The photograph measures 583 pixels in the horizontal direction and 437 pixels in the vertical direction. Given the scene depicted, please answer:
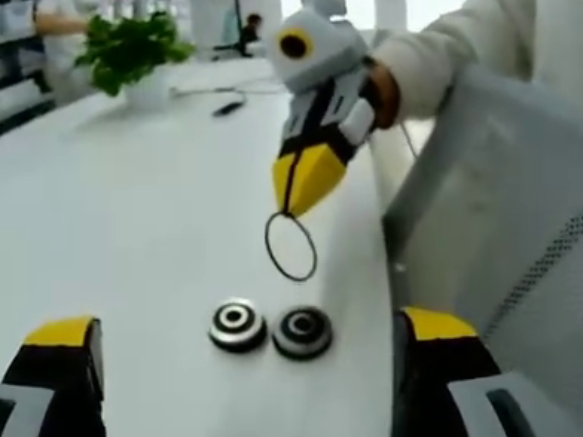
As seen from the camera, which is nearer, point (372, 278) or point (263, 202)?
point (372, 278)

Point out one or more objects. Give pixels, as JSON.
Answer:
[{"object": "mesh chair", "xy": [548, 240]}]

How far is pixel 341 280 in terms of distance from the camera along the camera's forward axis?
11.11 inches

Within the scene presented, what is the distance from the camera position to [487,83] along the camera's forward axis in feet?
0.761

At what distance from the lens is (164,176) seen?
45.3 cm

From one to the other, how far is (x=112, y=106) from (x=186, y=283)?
92.2 centimetres

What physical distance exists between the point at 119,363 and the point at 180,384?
0.052 meters

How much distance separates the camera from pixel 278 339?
0.689ft

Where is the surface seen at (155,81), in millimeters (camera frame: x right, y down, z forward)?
(-376, -382, 766)

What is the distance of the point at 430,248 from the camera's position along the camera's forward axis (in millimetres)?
289

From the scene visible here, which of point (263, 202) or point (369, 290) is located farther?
point (263, 202)

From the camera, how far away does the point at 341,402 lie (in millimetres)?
186

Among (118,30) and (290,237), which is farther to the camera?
(118,30)

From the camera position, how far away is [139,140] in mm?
598

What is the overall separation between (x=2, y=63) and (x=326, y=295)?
2.923m

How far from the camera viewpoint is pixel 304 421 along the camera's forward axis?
0.574 ft

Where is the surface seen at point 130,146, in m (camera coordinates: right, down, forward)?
(-0.324, -0.141, 0.567)

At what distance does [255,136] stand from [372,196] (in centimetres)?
28.8
